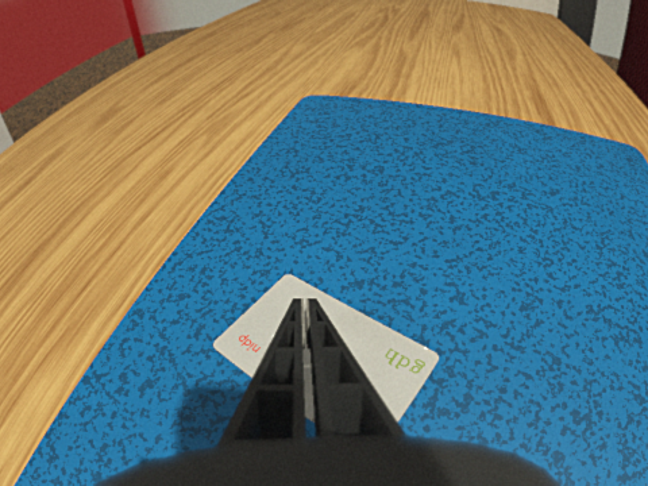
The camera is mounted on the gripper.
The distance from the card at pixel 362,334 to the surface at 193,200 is 14.9 centimeters.
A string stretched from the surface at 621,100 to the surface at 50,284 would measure 58.7 centimeters.
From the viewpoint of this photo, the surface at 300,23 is 62.7 centimeters away.
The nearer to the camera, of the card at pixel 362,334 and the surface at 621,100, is the card at pixel 362,334.
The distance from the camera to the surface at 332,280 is 19.5 centimeters.
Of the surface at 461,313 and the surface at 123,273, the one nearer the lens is the surface at 461,313.
